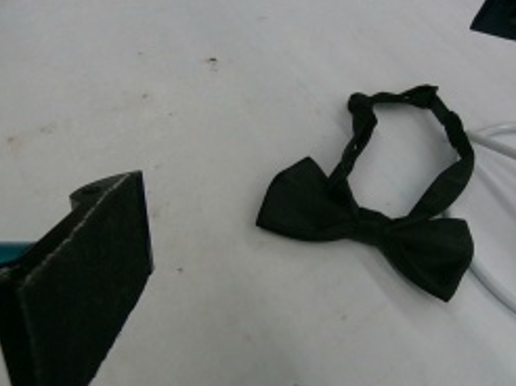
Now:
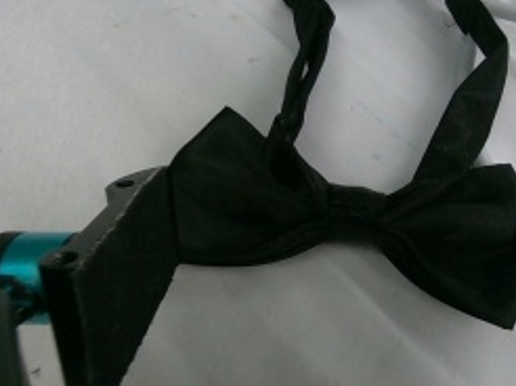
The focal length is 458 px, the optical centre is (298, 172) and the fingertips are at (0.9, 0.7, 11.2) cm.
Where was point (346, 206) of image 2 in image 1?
[369, 218]
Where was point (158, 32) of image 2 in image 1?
[272, 110]
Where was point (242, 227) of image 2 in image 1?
[306, 219]
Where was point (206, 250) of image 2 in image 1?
[286, 227]
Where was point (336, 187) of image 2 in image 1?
[364, 209]
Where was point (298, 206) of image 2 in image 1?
[341, 213]
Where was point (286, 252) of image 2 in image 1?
[329, 237]
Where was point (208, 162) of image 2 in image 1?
[295, 182]
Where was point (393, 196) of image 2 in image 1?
[395, 219]
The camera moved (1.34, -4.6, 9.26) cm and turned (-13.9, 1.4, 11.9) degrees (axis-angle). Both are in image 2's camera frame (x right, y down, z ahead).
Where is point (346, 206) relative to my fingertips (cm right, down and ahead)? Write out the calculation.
Match in image 1: (369, 218)
Lens distortion: small
Without the rotation = (369, 218) rotated by (13.9, -1.4, -11.9) degrees = (355, 92)
Parallax in y = 92 - 206 = -114 px
Pixels from centre = 92 - 172 = -80 px
Depth = (focal length × move down - pixels from centre × move ahead) / parallax = (458 × (-4.6) - (-80) × 9.26) / (-114) = (-2106.8 - (-740.8)) / (-114) = -1366 / (-114) = 12.0 cm
Right of the camera = (x - centre x) × depth / focal length = (346 - 298) × 12.0 / 458 = 1.3 cm
Down from the camera = (y - centre y) × depth / focal length = (206 - 172) × 12.0 / 458 = 0.9 cm
From the fingertips = (right, down, depth) - fingertips = (1.3, 0.9, 12.0) - (0.9, 0.7, 11.2) = (0.4, 0.2, 0.8) cm
Between the fingers? maybe
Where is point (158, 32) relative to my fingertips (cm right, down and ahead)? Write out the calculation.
Match in image 1: (272, 110)
Lens distortion: small
Without the rotation = (272, 110) rotated by (13.9, -1.4, -11.9) degrees = (234, 0)
Parallax in x = 234 - 158 = 76 px
Pixels from centre = 234 - 298 = -64 px
Depth = (focal length × move right - pixels from centre × move ahead) / parallax = (458 × 1.34 - (-64) × 9.26) / 76 = (613.72 - (-592.64)) / 76 = 1206.36 / 76 = 15.9 cm
Right of the camera = (x - centre x) × depth / focal length = (158 - 298) × 15.9 / 458 = -4.9 cm
Down from the camera = (y - centre y) × depth / focal length = (32 - 172) × 15.9 / 458 = -4.9 cm
From the fingertips = (right, down, depth) - fingertips = (-4.9, -4.9, 15.9) - (0.9, 0.7, 11.2) = (-5.8, -5.6, 4.7) cm
Between the fingers? no
